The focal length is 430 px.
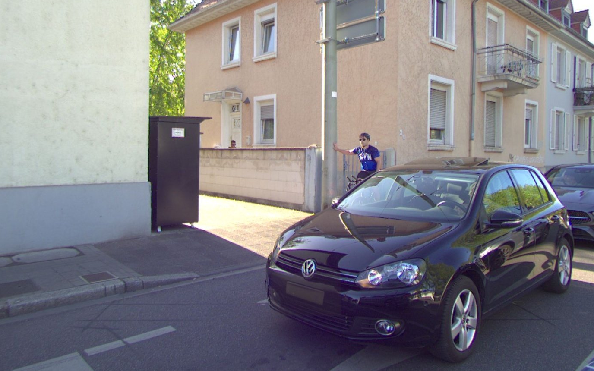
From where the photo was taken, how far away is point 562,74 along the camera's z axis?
76.6 feet

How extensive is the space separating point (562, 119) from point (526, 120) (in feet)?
19.4

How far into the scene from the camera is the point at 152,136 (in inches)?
284

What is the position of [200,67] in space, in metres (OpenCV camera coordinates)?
(-4.48, -5.26, 19.27)

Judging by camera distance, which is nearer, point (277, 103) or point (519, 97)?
point (277, 103)

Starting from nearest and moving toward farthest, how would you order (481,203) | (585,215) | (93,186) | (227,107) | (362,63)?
(481,203), (93,186), (585,215), (362,63), (227,107)

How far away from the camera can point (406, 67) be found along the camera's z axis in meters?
12.5

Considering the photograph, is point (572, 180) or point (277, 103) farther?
point (277, 103)

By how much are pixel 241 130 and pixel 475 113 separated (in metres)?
8.71

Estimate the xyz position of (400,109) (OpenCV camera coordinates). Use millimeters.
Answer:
(2929, -2097, 12421)

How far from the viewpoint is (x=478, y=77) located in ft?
51.9

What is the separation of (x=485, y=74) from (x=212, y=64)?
11.0m

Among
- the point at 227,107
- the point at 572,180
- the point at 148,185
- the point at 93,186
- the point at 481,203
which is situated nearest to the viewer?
the point at 481,203

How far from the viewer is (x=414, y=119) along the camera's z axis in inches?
508

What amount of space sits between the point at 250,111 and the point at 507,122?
10251 mm

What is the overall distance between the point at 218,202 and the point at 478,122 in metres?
10.2

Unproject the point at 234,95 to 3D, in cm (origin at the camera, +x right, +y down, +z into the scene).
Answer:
(-252, -345, 1689)

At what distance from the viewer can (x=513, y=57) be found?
18.0m

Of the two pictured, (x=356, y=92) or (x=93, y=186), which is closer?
(x=93, y=186)

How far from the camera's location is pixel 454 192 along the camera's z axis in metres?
6.05

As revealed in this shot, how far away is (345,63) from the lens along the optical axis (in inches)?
532

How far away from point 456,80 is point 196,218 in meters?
10.3

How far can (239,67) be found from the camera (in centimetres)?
1716
